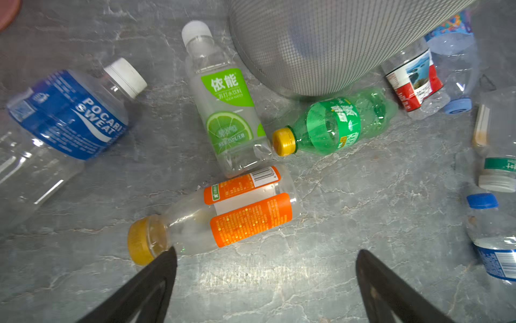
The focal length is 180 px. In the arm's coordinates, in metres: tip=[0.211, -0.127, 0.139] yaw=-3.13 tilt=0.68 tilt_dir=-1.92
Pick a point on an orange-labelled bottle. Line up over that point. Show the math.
Orange-labelled bottle: pixel (223, 212)
Where the gripper would land: (238, 232)
Offset right in the image: about -0.015 m
Offset up in the image: about 0.017 m
Image right, in the arm's axes = (cos(yaw), sin(yaw)) = (cos(-3.13), sin(-3.13)) = (-1.000, -0.012)
Image up, in the arm's axes = (-sin(yaw), cos(yaw)) = (0.012, -1.000)
Move = offset right * image right + offset up * image up = -0.015 * (-1.000, -0.012) + 0.017 * (0.012, -1.000) = (0.015, -0.017) m
Goal = tip + move = (0.211, -0.127) + (0.015, -0.017) = (0.226, -0.144) m
Length of the move = sqrt(0.015^2 + (-0.017)^2) = 0.023 m
Already lined up (within 0.02 m)? 0.023 >= 0.02, so no
